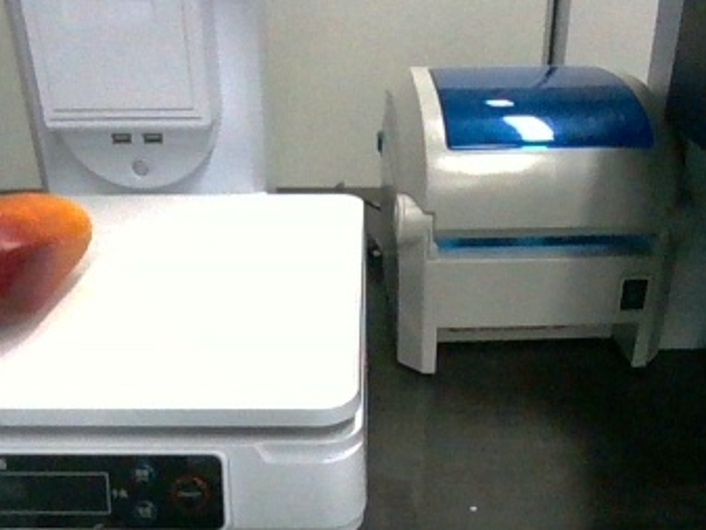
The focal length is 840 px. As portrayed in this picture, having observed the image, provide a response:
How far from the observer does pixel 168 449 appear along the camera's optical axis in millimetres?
362

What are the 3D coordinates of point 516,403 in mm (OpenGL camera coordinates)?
(103, -88, -524)

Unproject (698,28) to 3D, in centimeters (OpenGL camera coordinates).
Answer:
(19.0, 12.9, -47.8)

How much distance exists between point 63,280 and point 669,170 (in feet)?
1.162

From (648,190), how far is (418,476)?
22.1 centimetres

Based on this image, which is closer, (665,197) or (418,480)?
(418,480)

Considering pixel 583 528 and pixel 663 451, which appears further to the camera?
pixel 663 451

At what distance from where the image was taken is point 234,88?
665 mm

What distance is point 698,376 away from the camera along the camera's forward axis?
1.796ft

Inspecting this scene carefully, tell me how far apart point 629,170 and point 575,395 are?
0.143 m

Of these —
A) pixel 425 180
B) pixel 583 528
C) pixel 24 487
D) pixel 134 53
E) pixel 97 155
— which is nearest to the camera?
pixel 24 487

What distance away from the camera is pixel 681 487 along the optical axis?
44.3cm

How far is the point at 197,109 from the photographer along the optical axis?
63.5 cm

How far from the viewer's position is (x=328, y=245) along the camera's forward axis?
1.743ft

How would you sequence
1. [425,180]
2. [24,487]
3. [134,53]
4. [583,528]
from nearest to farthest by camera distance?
[24,487], [583,528], [425,180], [134,53]

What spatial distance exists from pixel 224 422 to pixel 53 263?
0.138 meters

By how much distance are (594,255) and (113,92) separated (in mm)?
359

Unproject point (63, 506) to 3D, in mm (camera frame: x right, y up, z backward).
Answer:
(-129, -107, -364)

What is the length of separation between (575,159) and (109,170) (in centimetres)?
36.6

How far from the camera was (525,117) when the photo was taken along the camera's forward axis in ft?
1.710

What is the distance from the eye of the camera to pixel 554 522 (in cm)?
41.7

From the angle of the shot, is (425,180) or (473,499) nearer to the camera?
(473,499)

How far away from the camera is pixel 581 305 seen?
53.5 centimetres
